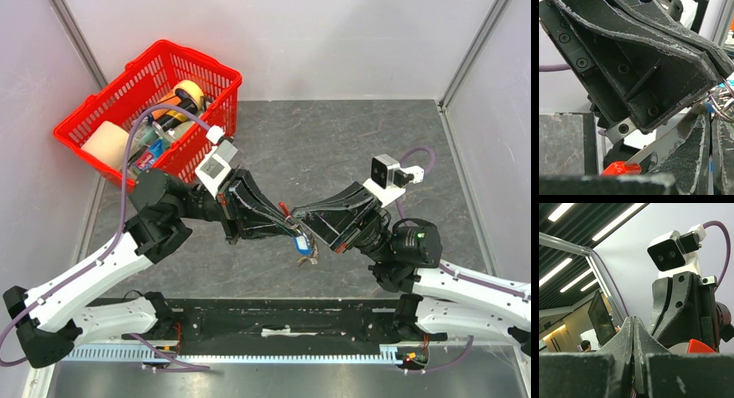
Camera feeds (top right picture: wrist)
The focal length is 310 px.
> Find the distance between point (713, 66) and the camera. In cm, please.
11.6
> Guess how far point (579, 138) is from the lens. In cm, please.
76.0
> Who's farther from the camera here, point (610, 86) or point (688, 99)?
point (610, 86)
> How far does point (631, 6) lie from the point of view of this shot (cm)?
17.2
> I'd like the distance from the camera to point (575, 6). In cm, please.
17.9
